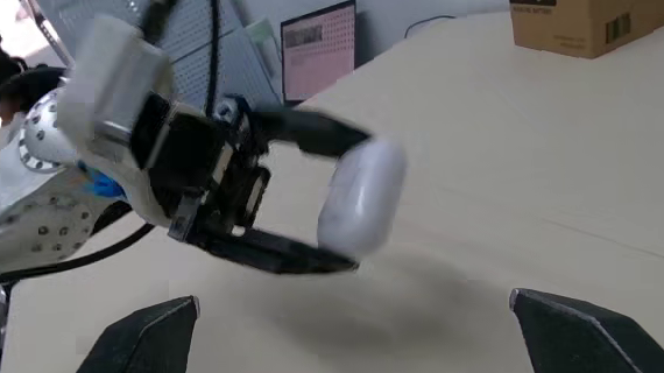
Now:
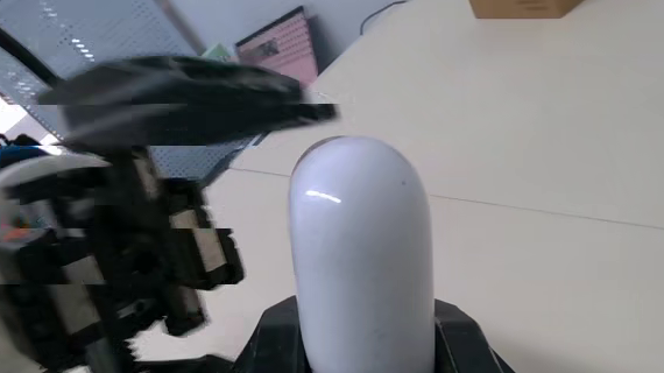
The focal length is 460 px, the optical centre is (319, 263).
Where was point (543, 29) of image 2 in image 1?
[574, 67]
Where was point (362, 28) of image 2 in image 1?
[407, 32]
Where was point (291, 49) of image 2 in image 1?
[335, 39]
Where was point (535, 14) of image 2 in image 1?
[570, 51]
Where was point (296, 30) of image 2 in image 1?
[344, 22]
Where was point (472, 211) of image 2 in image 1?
[474, 212]
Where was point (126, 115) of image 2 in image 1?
moved
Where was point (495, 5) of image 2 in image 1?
[536, 35]
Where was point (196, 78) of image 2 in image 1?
moved
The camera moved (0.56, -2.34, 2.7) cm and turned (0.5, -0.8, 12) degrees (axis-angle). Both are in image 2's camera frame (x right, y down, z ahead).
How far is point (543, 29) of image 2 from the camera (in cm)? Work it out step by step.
Same point in image 1: (574, 67)
Lens distortion: small
Without the rotation = (574, 67) rotated by (-0.5, 0.8, -12) degrees = (535, 21)
Parallax in x = 535 - 543 = -8 px, too small to triangulate
Depth by eye ~ 43.1 cm
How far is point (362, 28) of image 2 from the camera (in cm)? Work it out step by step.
Same point in image 1: (407, 32)
Lens distortion: small
Without the rotation = (407, 32) rotated by (-0.5, 0.8, -12) degrees = (364, 23)
Parallax in y = 23 - 28 = -5 px, too small to triangulate
Depth by eye ~ 84.3 cm
